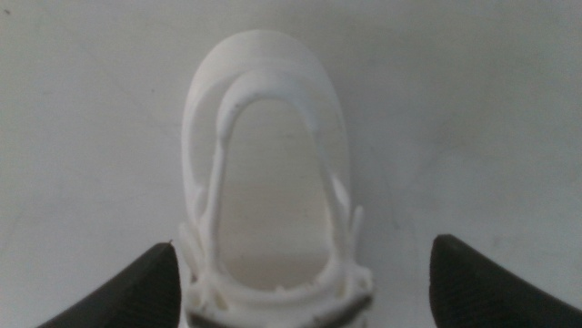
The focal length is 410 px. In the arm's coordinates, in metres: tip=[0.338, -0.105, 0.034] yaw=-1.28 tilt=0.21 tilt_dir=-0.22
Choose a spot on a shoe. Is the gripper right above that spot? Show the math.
Shoe: pixel (268, 183)
Spot straight below the gripper: (302, 247)
Error right in the picture ~ -0.009 m
Error up in the picture ~ 0.021 m
Picture right, in the arm's axes = (cos(yaw), sin(yaw)) = (cos(-1.28), sin(-1.28)) = (0.287, -0.958)
Picture up, in the arm's axes = (-sin(yaw), cos(yaw)) = (0.958, 0.287)
Move = error right * picture right + error up * picture up = -0.009 * (0.287, -0.958) + 0.021 * (0.958, 0.287) = (0.018, 0.015) m
New position = tip + move = (0.338, -0.105) + (0.018, 0.015) = (0.356, -0.090) m
Length of the move = sqrt(0.018**2 + 0.015**2) = 0.023 m
Lined up (within 0.02 m)? 0.023 >= 0.02, so no
